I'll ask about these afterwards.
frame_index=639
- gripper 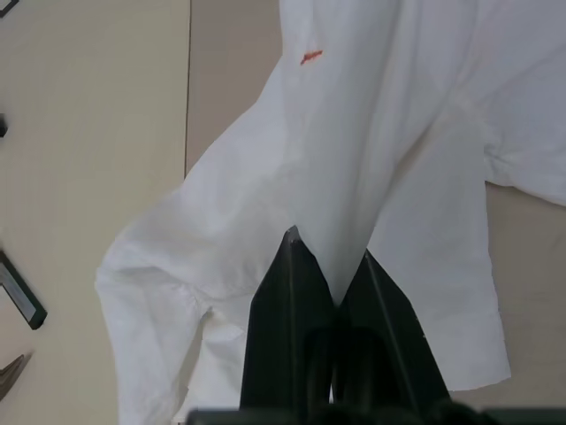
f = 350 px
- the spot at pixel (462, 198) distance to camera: 15.3 cm
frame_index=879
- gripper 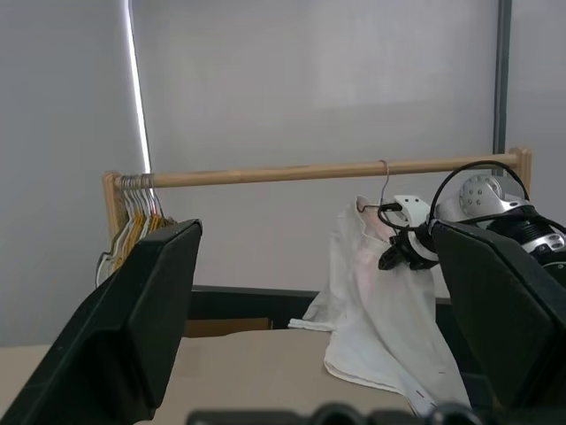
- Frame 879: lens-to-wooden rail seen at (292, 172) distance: 71.7 cm
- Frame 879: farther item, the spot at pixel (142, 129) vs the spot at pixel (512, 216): the spot at pixel (142, 129)
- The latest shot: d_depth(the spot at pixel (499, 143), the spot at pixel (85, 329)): 98.5 cm
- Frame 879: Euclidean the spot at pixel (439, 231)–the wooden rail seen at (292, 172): 61.9 cm
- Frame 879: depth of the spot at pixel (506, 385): 7.1 cm
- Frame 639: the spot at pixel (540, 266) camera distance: 14.9 cm
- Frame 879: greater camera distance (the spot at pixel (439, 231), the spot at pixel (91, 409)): the spot at pixel (439, 231)
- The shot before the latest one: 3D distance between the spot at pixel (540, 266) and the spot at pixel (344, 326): 13.2 cm
